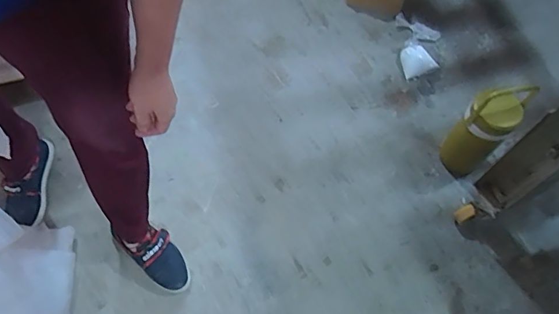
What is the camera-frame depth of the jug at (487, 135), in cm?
111.0
